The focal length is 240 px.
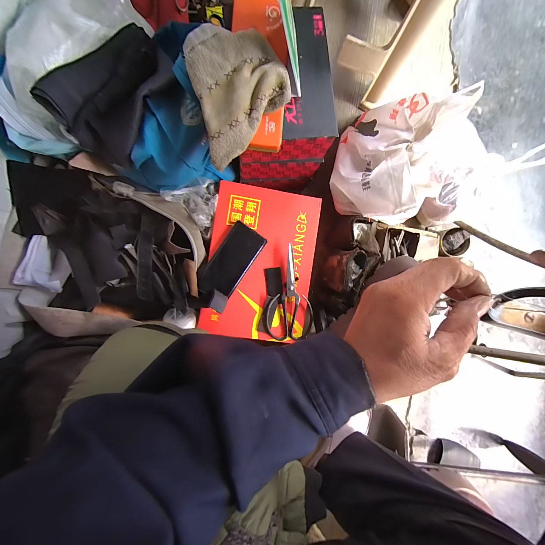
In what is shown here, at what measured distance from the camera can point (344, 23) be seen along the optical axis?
0.628 meters

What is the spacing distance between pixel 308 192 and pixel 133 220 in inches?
16.47

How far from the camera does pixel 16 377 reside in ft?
1.152

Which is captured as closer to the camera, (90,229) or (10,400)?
(10,400)

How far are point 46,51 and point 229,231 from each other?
0.363 m

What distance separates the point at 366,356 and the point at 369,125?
0.557 m

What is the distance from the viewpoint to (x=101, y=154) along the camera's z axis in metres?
0.408

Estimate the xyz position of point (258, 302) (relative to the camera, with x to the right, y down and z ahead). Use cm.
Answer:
(-2.8, 6.3, 50.9)

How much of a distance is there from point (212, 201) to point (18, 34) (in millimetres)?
341

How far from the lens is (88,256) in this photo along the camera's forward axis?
48.2 cm

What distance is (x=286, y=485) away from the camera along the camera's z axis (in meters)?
0.382

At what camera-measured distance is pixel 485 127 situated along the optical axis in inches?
26.92

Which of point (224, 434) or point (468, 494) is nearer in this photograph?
point (224, 434)

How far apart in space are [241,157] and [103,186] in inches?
10.66

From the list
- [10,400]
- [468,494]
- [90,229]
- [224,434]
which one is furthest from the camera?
[468,494]

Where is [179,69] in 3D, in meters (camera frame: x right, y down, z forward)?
(-0.134, -0.292, 0.346)

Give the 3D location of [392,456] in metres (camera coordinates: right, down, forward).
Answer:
(0.236, 0.364, 0.479)

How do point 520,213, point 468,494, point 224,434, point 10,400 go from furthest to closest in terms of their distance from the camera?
point 520,213 → point 468,494 → point 10,400 → point 224,434

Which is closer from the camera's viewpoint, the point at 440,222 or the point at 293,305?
the point at 293,305

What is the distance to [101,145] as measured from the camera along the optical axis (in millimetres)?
402

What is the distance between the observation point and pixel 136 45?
1.178 ft

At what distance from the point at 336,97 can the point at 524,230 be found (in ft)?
2.218

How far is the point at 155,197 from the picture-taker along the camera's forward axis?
1.597 feet
